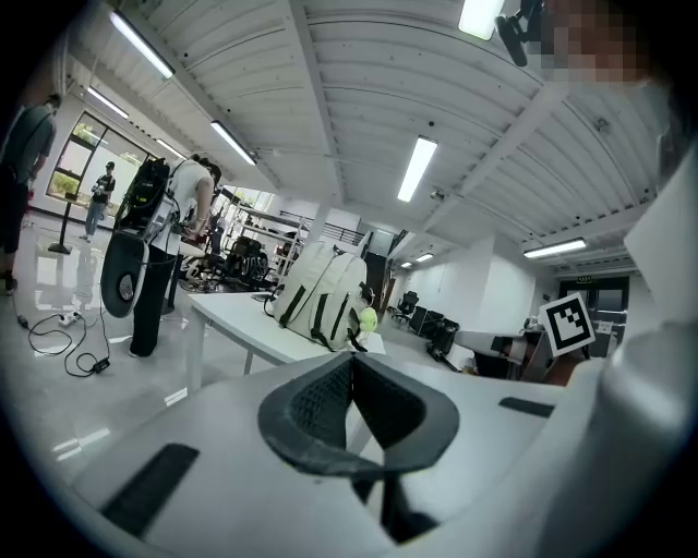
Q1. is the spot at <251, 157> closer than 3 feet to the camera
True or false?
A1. False

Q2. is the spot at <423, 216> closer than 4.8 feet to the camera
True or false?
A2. False

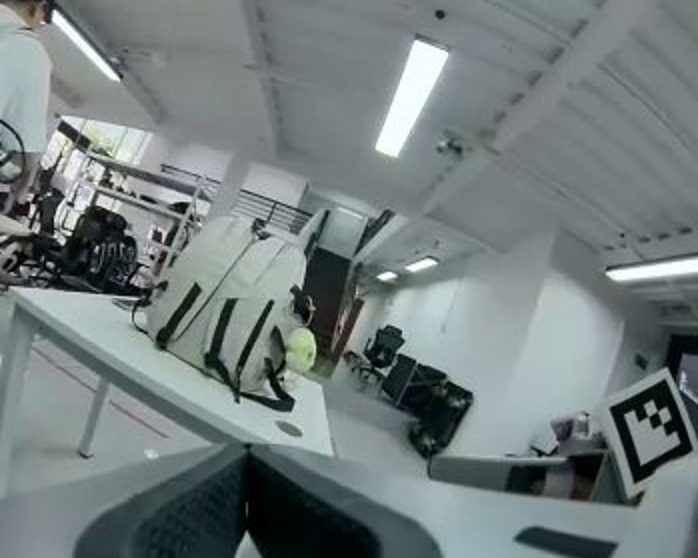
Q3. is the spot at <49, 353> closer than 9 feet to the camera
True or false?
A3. True

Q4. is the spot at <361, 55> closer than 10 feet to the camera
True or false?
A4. True

